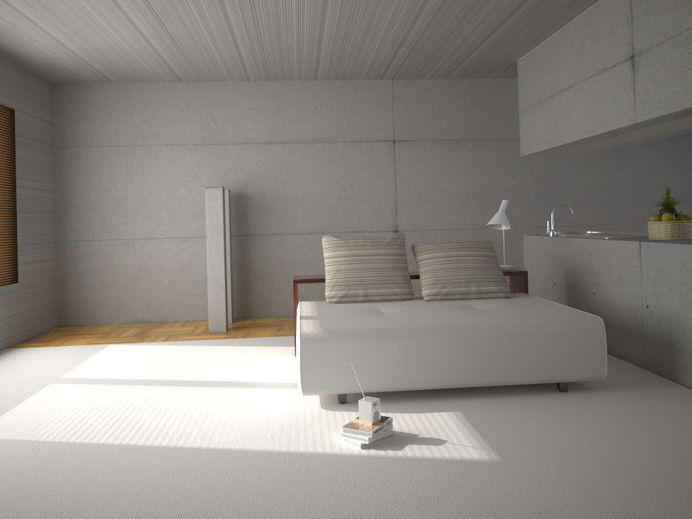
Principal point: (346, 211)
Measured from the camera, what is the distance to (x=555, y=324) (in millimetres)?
4140

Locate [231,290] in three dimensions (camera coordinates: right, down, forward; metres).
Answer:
(-1.45, 1.00, 7.56)

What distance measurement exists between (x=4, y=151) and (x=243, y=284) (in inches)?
127

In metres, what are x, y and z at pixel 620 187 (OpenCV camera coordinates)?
(3.82, -0.34, 8.33)

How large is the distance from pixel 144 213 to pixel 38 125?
5.34 ft

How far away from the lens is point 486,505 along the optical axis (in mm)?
2588

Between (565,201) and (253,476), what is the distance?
6.52 metres

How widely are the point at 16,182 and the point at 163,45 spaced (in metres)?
2.29

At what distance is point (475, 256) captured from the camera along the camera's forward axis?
5487mm

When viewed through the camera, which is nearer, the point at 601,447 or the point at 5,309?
the point at 601,447

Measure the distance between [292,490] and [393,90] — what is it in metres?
6.14

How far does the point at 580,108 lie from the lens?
5725mm

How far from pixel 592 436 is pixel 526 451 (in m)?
0.47

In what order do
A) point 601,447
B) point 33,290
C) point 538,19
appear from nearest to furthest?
point 601,447
point 538,19
point 33,290

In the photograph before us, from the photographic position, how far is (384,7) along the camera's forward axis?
17.5ft

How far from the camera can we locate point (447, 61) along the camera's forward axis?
7.26 meters

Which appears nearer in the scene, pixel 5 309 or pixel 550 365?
pixel 550 365

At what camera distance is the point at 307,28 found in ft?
19.2

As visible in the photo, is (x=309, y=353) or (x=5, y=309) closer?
(x=309, y=353)

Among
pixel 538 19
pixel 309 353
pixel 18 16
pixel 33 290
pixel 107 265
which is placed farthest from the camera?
pixel 107 265

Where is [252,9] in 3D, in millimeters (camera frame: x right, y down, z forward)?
(-827, -1791, 5281)

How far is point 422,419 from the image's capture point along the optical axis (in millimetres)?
3718

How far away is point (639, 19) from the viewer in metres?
4.71
